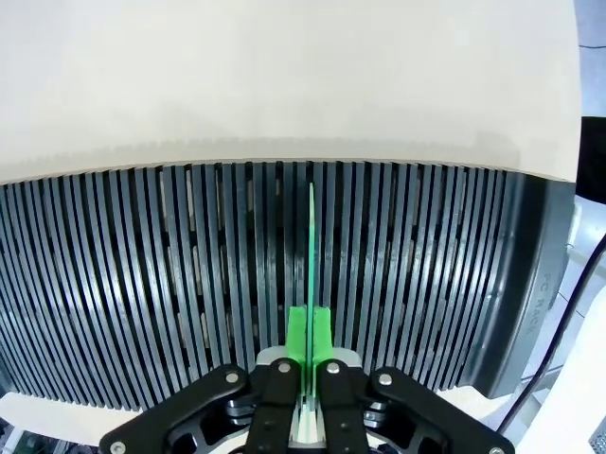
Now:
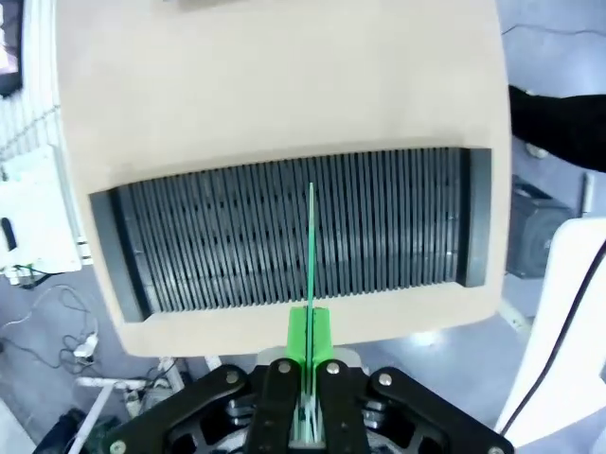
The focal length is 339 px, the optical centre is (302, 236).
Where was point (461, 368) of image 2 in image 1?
hidden
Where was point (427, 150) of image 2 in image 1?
[473, 171]
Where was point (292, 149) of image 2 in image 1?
[207, 145]
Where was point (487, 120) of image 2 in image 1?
[554, 133]
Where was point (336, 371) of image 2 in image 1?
on the gripper
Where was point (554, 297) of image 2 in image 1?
[572, 376]
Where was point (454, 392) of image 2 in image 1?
hidden
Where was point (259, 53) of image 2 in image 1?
out of view
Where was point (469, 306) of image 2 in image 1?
[476, 404]
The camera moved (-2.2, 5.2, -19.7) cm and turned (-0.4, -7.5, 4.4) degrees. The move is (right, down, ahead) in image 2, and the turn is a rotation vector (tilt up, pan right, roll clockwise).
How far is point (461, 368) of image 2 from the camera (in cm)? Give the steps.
Same point in image 1: hidden, so can't triangulate
Estimated depth ≈ 163.6 cm
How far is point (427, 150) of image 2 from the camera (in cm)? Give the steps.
Same point in image 1: (473, 171)
Lens distortion: too large to triangulate
Estimated depth ≈ 36.8 cm
